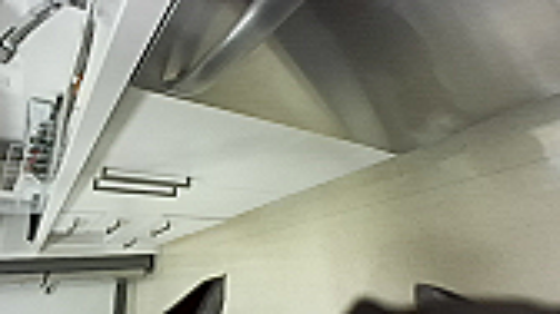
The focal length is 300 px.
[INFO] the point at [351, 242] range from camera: 41.5 inches
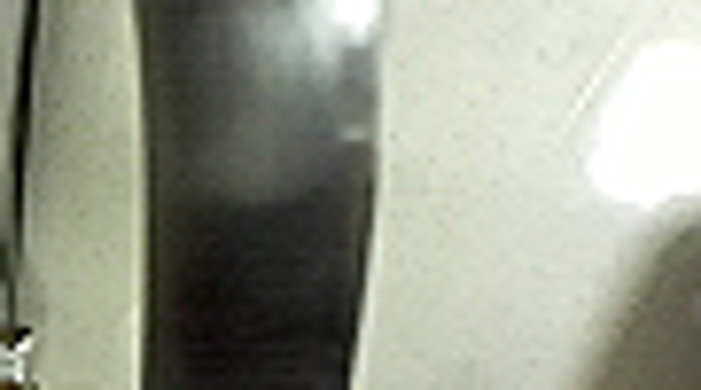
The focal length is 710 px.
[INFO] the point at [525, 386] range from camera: 29.9 inches
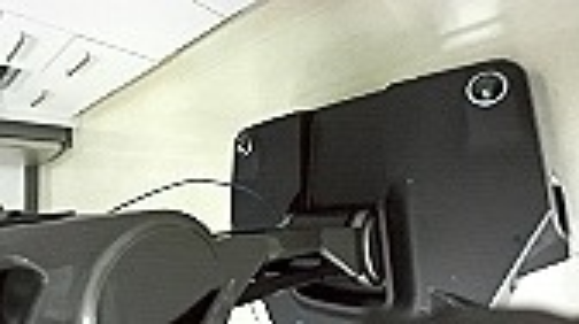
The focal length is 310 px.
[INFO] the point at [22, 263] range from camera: 7.1 inches
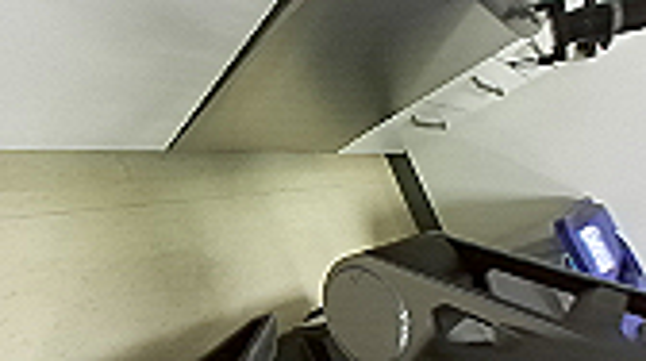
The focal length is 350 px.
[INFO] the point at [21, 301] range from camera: 25.6 inches
